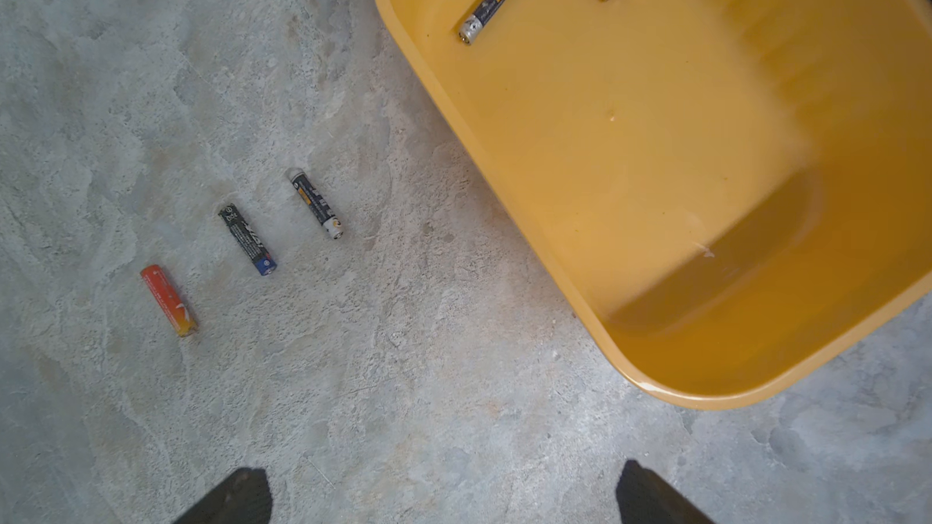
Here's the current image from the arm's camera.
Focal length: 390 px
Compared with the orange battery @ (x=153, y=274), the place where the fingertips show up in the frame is lower.
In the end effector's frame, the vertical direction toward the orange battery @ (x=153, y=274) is down.
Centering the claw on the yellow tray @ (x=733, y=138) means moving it 151 mm right and 48 mm up.
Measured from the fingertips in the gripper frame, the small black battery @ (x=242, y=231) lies 116 mm left, 1 mm up and 141 mm forward.
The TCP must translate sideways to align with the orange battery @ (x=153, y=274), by 168 mm left.
